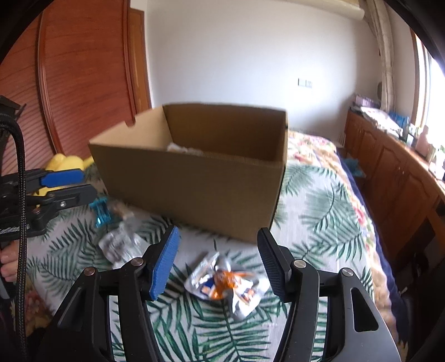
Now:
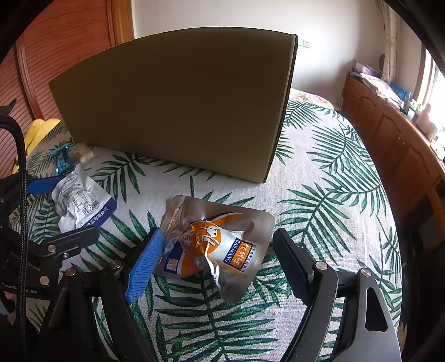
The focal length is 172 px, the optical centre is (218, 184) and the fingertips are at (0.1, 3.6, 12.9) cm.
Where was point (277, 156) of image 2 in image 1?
[275, 221]
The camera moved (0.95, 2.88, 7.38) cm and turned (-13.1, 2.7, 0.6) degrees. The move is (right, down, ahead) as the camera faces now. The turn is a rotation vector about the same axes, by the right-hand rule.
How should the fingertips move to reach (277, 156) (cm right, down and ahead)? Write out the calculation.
Same point in image 1: (275, 221)
Lens distortion: too large to triangulate
Depth ≈ 17.4 cm
Right of the camera ≈ 6.4 cm
Down from the camera ≈ -3.0 cm
Offset = (right, down, depth) - fingertips = (6.4, -3.0, 17.4) - (0.1, 3.6, 12.9) = (6.3, -6.6, 4.5) cm
Between the fingers? no
